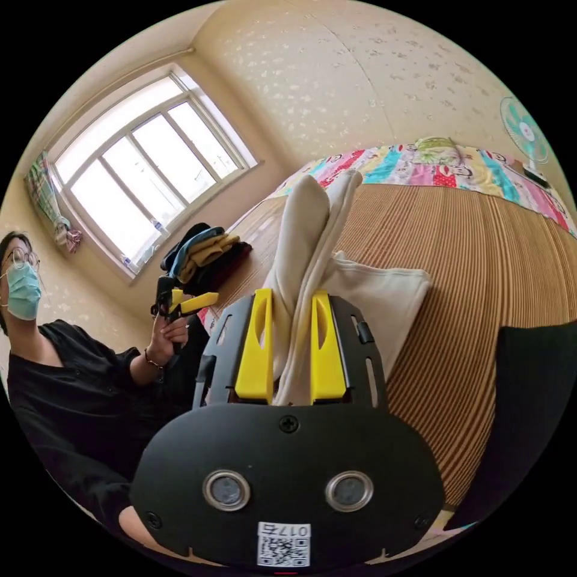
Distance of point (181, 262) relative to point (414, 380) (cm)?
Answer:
85.1 centimeters
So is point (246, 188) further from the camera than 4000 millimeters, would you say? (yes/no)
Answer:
No
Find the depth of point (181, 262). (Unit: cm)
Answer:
64.1 centimeters
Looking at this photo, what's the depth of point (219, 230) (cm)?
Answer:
73.2 centimeters
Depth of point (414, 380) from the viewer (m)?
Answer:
0.219 meters
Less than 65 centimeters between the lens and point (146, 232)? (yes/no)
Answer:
No
